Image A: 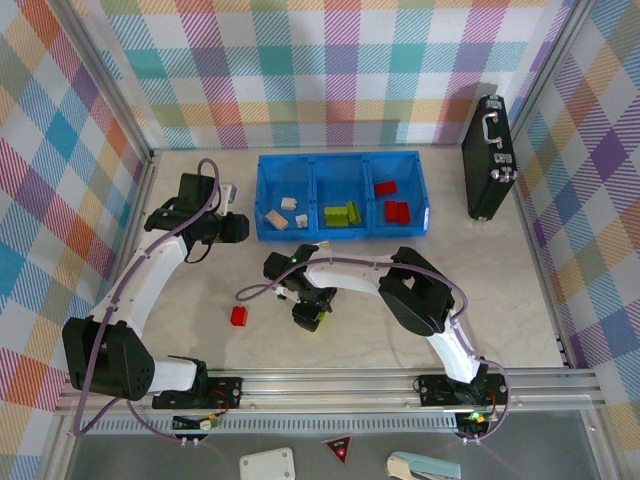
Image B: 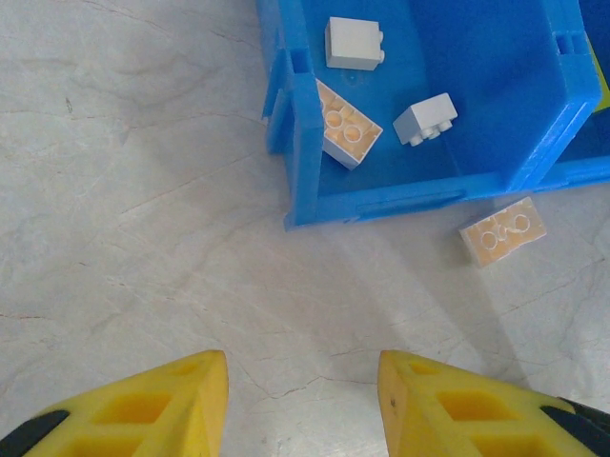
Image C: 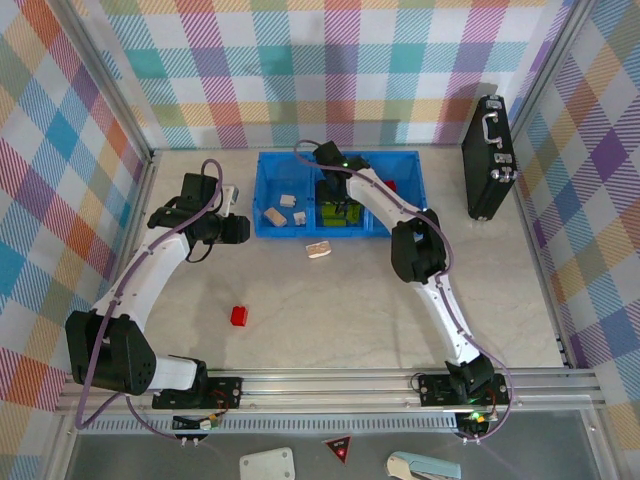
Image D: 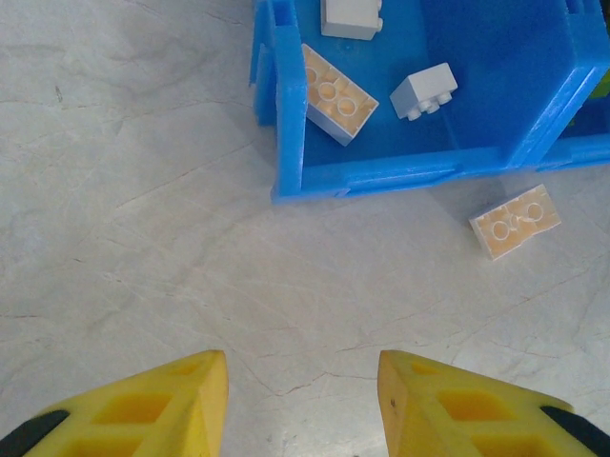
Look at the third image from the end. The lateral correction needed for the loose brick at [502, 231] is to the right.
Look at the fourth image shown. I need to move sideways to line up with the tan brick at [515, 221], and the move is 15 cm to the right.
